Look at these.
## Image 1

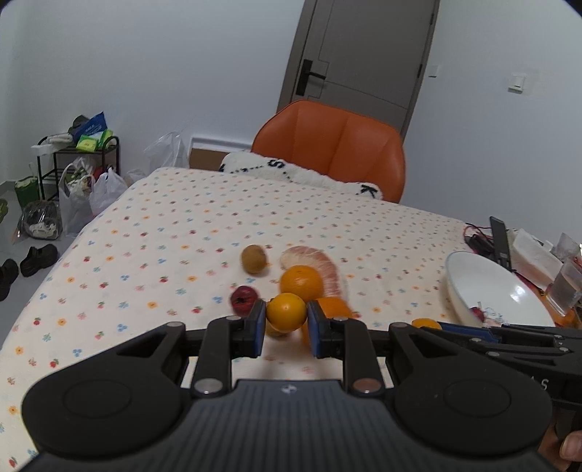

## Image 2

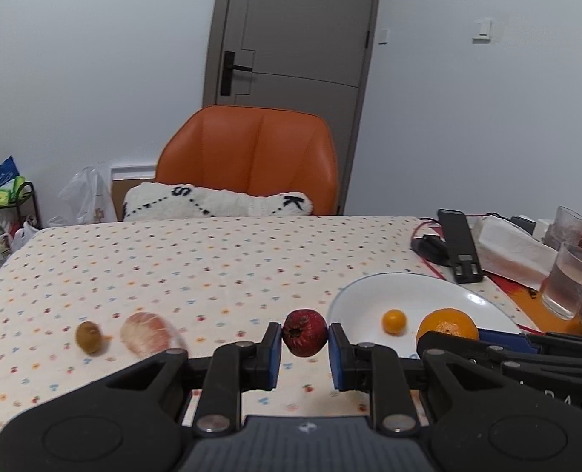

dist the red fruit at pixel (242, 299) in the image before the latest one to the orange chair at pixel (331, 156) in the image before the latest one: 72.6 cm
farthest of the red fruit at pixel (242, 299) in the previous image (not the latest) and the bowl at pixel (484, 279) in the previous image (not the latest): The bowl
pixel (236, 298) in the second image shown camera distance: 32.4 cm
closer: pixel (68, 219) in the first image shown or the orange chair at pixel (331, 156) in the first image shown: The orange chair at pixel (331, 156) in the first image shown
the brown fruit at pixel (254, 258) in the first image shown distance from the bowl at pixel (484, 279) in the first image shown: 32.7 cm
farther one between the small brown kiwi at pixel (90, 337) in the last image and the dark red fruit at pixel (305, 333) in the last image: The small brown kiwi
